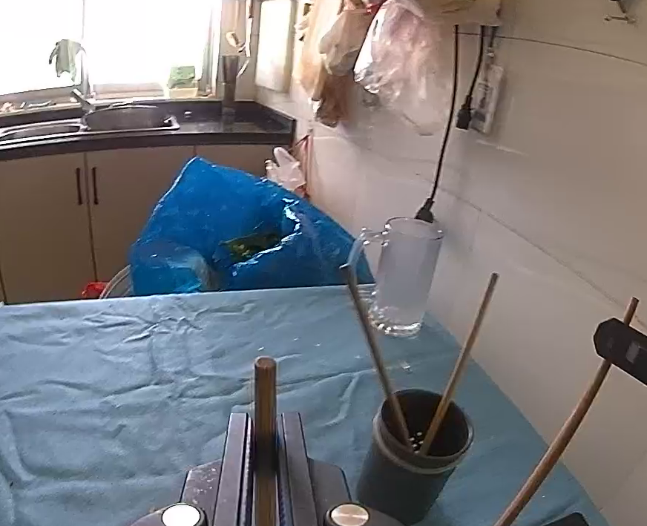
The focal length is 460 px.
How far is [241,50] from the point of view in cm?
173.9

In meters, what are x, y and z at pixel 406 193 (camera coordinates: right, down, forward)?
(0.179, -0.149, 0.956)

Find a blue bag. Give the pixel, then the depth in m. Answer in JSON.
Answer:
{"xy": [225, 236], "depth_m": 0.934}

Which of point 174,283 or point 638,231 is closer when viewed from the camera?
point 638,231

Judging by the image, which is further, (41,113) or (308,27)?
(41,113)

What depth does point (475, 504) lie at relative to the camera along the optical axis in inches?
15.13

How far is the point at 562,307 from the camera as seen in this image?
592 millimetres

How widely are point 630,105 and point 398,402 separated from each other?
0.464m

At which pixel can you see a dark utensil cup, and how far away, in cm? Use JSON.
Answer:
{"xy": [415, 458], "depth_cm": 31.4}

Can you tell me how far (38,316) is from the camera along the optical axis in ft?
1.768

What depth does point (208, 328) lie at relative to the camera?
1.913 ft

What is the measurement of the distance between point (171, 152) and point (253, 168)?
293 mm

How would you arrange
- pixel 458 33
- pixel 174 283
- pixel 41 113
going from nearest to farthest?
pixel 458 33
pixel 174 283
pixel 41 113

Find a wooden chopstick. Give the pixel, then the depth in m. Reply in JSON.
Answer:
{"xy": [264, 481], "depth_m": 0.103}

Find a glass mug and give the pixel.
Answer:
(404, 277)

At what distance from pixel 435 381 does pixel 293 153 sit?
115.7 centimetres

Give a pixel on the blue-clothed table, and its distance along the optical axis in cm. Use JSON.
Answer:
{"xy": [92, 406], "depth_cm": 41.7}

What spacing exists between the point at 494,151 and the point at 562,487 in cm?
51.5

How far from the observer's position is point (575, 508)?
1.252ft

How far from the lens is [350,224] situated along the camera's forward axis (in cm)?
121.9

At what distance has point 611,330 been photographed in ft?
0.588

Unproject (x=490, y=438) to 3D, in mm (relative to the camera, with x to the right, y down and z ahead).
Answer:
(198, 195, 473)
